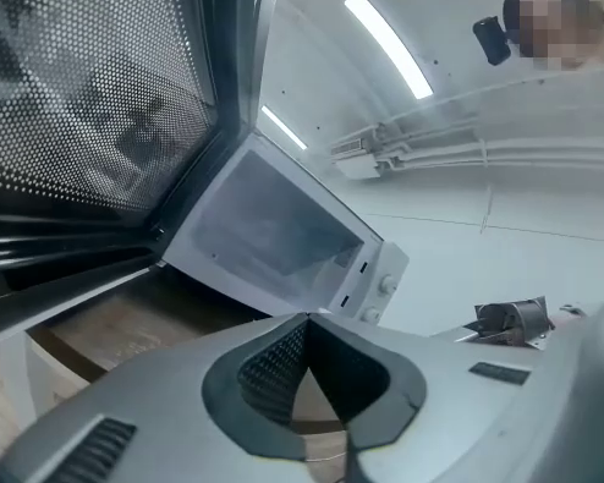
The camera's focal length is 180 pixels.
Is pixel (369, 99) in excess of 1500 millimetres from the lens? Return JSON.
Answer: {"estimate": true}
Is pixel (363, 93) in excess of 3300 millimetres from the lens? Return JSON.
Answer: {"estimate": false}
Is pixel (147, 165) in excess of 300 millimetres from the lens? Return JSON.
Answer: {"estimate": false}
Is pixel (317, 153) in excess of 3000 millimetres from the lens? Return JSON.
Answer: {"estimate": true}
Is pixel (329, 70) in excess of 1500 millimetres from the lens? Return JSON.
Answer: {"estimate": true}
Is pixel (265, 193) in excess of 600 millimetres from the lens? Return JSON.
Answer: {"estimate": false}
